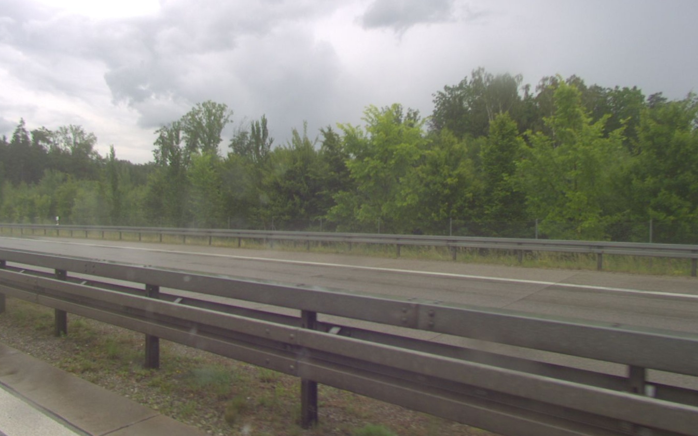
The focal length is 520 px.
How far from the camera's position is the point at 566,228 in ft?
60.2

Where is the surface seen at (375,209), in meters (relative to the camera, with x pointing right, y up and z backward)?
(1.09, 0.34, -21.89)

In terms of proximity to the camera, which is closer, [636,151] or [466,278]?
[466,278]

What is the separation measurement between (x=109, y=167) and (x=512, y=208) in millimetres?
28029

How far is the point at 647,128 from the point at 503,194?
15.2ft

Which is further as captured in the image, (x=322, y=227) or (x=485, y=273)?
(x=322, y=227)

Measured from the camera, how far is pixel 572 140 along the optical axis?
706 inches

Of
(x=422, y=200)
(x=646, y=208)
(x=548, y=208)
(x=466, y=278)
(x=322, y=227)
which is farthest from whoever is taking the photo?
(x=322, y=227)

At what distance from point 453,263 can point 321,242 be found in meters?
5.36

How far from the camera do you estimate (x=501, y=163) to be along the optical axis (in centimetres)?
1917

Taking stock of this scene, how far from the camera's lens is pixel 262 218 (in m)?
26.6

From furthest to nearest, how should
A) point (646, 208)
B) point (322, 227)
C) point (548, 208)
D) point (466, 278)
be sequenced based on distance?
point (322, 227)
point (548, 208)
point (646, 208)
point (466, 278)

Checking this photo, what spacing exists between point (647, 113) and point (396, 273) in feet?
30.3

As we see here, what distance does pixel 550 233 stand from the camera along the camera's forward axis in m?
17.9

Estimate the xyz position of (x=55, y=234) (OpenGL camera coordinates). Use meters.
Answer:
(-21.49, -1.18, -36.22)

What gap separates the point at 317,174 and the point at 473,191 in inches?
295

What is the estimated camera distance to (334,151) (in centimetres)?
2345

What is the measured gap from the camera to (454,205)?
2001cm

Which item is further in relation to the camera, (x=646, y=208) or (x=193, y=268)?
(x=646, y=208)

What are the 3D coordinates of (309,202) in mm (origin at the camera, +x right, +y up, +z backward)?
(-1849, 690, -24082)

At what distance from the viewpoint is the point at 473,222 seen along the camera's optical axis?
19517 mm

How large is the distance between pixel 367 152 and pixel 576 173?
819 centimetres

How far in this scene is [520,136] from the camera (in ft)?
62.5
